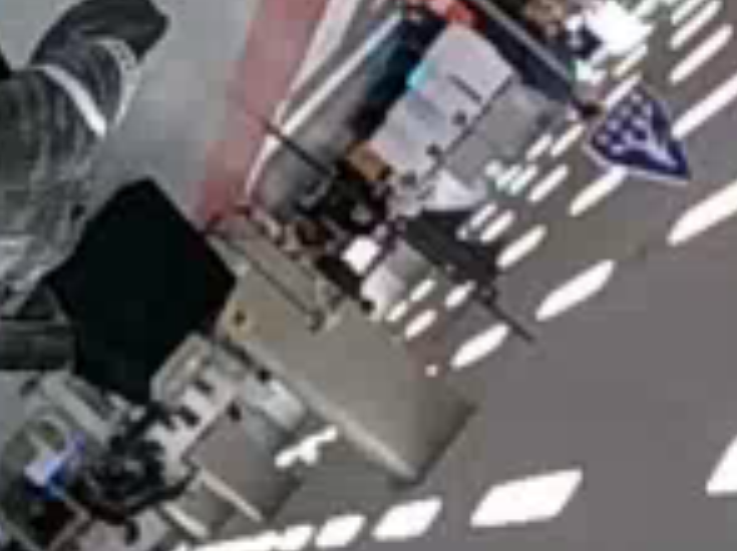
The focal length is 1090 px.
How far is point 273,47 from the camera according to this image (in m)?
5.64

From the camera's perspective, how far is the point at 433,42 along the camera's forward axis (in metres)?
8.74

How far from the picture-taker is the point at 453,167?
9056mm

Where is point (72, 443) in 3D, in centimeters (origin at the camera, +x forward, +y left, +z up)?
(676.5, 182.6, -102.3)

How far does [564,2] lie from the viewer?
368.19 inches

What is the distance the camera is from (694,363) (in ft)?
16.13

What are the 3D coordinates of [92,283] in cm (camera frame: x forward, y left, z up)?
(464.0, 118.0, -2.5)

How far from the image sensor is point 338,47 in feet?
22.35

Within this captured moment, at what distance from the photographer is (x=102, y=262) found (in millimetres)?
4673

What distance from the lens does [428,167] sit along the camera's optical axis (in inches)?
355.06

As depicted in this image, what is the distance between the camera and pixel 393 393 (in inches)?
305.29

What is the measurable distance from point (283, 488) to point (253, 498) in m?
0.23

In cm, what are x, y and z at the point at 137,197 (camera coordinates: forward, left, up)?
(480.4, 102.8, 35.3)
